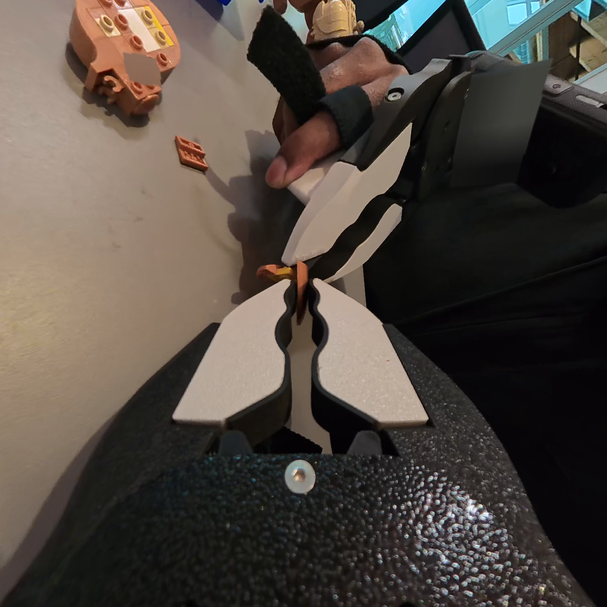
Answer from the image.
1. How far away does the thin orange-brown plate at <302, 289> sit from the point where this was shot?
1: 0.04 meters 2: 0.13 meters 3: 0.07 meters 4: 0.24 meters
2
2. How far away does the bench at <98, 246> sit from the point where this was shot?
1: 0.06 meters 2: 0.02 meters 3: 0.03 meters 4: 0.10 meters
4
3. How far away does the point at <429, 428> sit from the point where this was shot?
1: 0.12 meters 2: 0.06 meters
2
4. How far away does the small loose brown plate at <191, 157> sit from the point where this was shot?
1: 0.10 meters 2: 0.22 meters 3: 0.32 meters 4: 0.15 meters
4
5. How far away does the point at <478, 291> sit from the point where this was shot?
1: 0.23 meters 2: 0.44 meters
1
